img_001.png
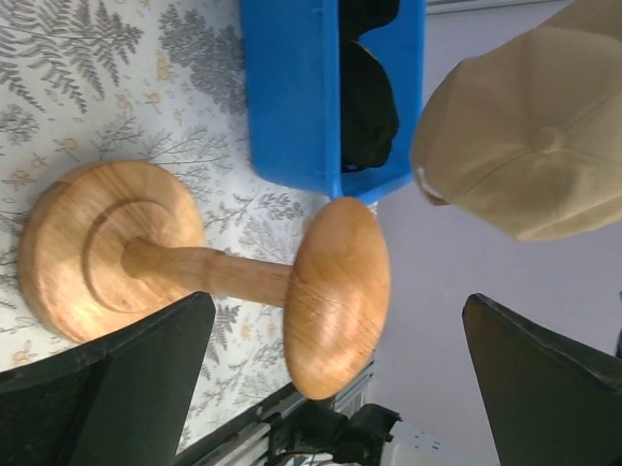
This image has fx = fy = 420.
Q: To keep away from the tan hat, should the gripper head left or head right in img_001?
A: left
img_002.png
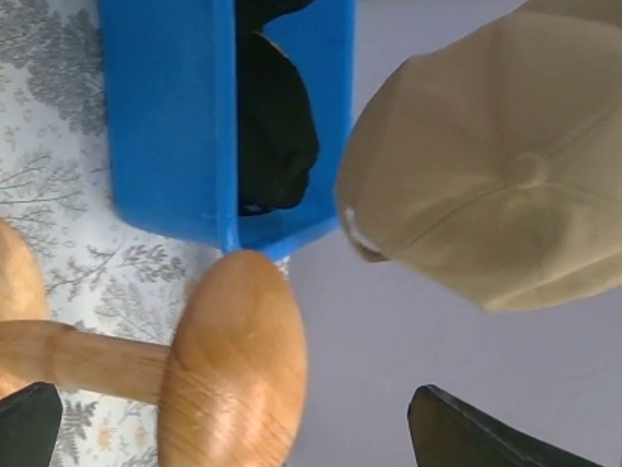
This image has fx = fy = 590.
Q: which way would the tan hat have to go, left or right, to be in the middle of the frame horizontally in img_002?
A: left
